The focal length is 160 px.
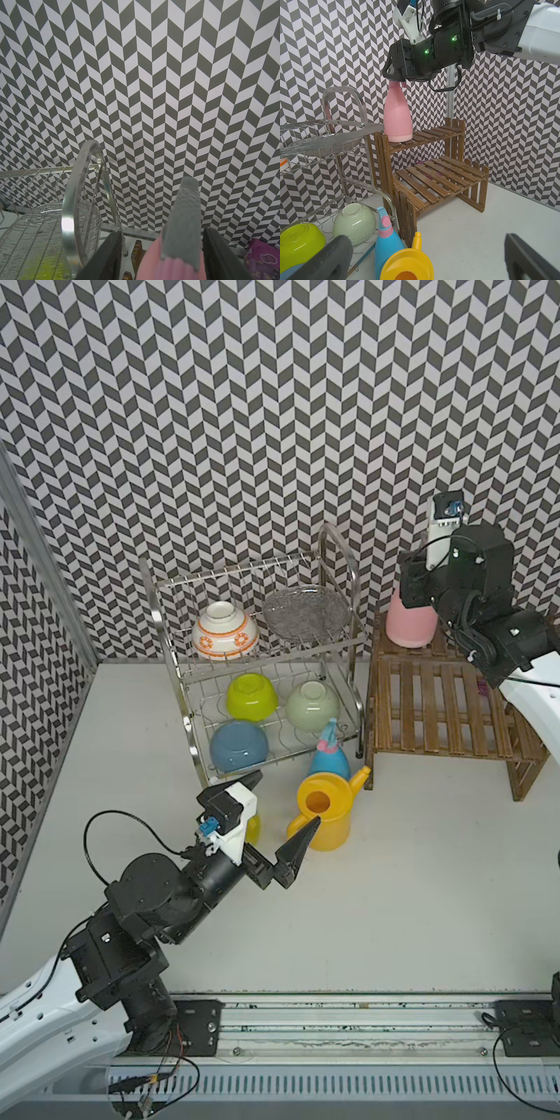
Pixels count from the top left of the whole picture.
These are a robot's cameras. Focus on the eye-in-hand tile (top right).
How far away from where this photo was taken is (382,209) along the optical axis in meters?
0.313

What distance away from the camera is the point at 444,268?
375mm

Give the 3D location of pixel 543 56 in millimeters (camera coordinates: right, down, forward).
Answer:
(171, -109, 233)

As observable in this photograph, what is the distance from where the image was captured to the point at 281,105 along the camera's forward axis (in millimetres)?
452

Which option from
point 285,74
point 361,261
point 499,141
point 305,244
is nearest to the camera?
point 305,244

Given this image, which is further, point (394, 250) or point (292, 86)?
point (292, 86)

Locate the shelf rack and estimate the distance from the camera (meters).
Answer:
[436, 179], 0.462 meters

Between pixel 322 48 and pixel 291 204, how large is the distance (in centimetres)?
50.6

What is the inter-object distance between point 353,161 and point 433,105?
512 mm

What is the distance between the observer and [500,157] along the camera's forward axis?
0.779 meters

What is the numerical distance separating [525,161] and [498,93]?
30.4cm

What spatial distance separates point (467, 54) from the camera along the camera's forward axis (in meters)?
0.261

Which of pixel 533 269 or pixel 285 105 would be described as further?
pixel 285 105

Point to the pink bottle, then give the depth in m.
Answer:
(397,116), 0.392 m

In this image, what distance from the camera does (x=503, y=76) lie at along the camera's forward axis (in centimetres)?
69.7

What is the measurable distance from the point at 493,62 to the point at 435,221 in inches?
25.84

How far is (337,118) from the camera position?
0.562 meters

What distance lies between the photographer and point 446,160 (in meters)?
0.562

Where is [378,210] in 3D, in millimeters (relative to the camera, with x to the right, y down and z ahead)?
(-84, 135, 311)
